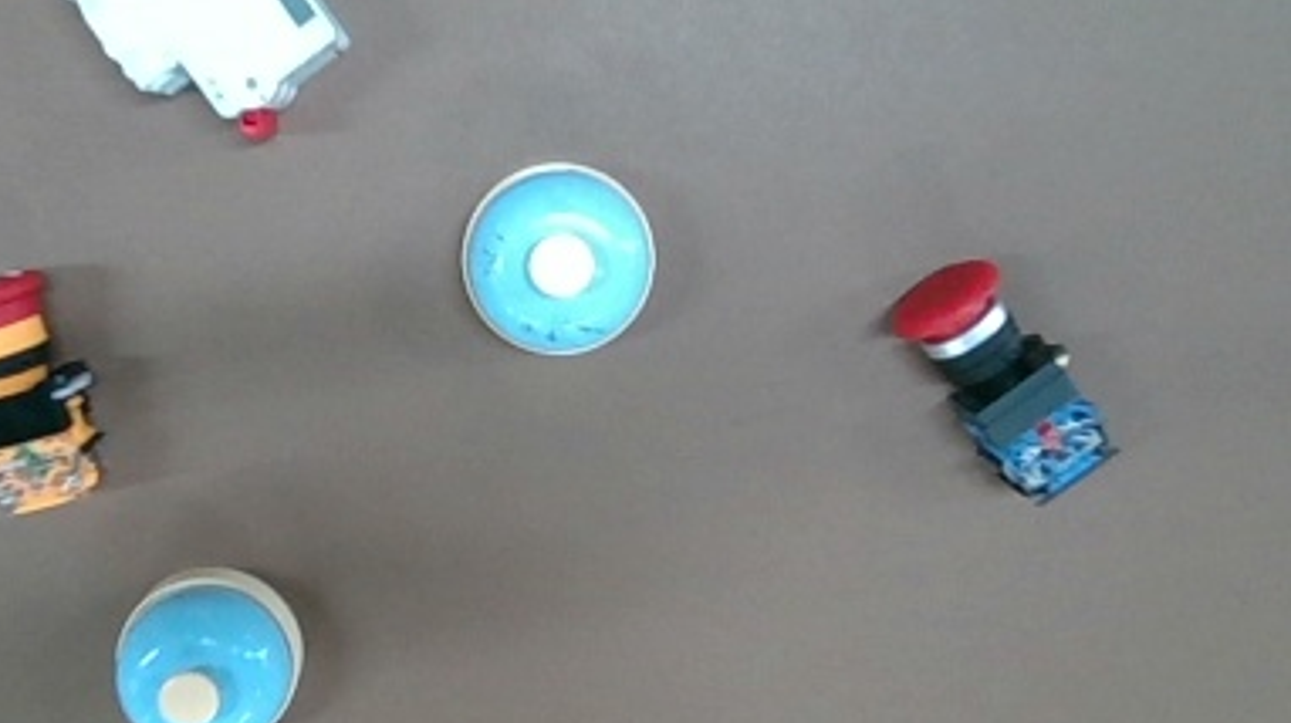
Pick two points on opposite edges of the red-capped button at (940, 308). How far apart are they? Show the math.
True span ≈ 3.7 cm
Opposite edges: (909, 340), (988, 261)
Apparent span = √((988 − 909)² + (340 − 261)²) = 112 px
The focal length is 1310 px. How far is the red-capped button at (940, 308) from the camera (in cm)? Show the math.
Distance = focal length × true span / apparent span = 1310 × 3.7 / 112 = 43.3 cm
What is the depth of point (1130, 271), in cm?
44.4
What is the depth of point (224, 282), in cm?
44.7
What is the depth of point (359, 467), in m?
0.458
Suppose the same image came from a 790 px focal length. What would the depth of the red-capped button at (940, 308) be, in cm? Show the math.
Distance = focal length × true span / apparent span = 790 × 3.7 / 112 = 26.1 cm
